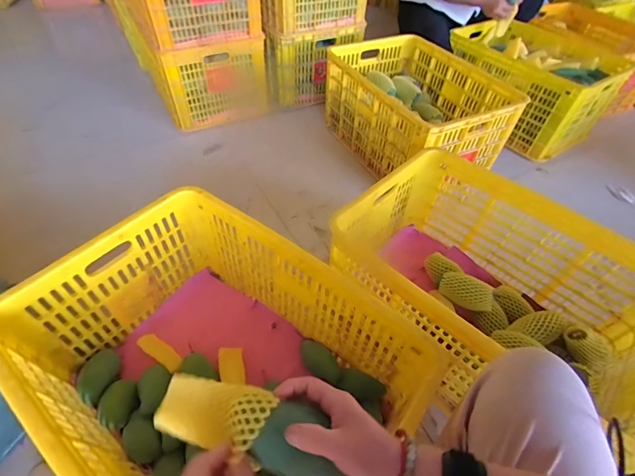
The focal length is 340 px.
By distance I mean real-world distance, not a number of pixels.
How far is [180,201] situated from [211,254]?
7.46 inches

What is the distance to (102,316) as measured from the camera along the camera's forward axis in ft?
2.33

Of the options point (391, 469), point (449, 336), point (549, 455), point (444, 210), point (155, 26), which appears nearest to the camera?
point (391, 469)

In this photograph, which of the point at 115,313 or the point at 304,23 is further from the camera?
the point at 304,23

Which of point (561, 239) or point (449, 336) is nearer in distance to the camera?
point (449, 336)

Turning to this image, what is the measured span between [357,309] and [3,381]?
20.10 inches

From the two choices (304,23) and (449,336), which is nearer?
(449,336)

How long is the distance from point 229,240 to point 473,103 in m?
1.12

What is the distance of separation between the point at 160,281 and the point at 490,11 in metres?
1.71

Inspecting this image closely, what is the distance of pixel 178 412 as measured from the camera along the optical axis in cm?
34.2

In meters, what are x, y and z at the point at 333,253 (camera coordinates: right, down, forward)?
(0.035, 0.034, 0.735)

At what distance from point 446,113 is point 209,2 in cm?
101.2

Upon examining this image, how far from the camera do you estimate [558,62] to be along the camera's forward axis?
1430mm

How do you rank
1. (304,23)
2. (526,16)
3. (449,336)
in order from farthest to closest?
1. (526,16)
2. (304,23)
3. (449,336)

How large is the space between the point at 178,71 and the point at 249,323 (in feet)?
3.34

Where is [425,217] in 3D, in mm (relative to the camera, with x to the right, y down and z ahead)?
(323, -60, 1015)

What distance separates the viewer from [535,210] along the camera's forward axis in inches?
30.46

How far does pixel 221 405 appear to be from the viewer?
0.36 metres

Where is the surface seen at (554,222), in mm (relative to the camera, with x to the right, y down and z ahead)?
(526, -35, 758)

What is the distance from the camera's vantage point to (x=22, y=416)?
0.43 m

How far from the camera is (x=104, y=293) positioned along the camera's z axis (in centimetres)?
68.5

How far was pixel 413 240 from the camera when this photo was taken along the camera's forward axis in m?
1.05

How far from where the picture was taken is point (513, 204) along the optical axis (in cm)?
81.0
